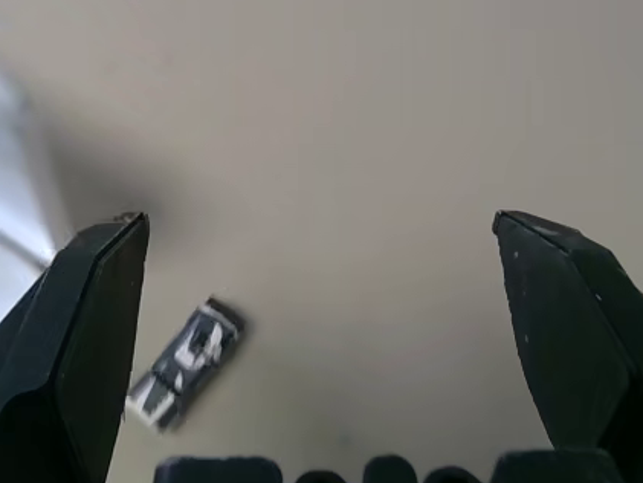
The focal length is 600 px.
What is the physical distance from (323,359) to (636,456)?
0.136 m

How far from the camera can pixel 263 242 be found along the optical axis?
228mm

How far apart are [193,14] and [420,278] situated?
151 mm

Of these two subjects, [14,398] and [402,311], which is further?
[402,311]

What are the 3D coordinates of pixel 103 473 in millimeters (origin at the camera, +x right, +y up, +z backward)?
(-33, -35, -91)

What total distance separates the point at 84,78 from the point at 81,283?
185 millimetres

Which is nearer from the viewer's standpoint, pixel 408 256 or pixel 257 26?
pixel 408 256

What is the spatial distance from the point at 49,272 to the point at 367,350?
0.143 m

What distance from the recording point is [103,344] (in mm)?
93

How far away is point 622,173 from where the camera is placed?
0.246 meters

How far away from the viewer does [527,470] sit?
0.065m

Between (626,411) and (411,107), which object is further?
(411,107)

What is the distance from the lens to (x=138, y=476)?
0.196 meters

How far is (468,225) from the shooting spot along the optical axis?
0.234 meters

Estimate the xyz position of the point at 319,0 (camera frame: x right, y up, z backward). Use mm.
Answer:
(-1, 109, -266)

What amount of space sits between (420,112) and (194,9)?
11.0 centimetres

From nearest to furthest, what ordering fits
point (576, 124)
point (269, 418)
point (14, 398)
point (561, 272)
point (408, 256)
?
point (14, 398), point (561, 272), point (269, 418), point (408, 256), point (576, 124)

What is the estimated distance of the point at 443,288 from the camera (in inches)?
8.87

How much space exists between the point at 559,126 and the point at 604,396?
188 mm

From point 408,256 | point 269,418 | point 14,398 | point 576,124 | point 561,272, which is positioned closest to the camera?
point 14,398

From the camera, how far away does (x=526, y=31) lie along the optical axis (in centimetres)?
26.8

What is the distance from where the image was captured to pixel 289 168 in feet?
0.781

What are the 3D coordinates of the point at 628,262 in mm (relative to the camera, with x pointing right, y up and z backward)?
(114, -7, -233)
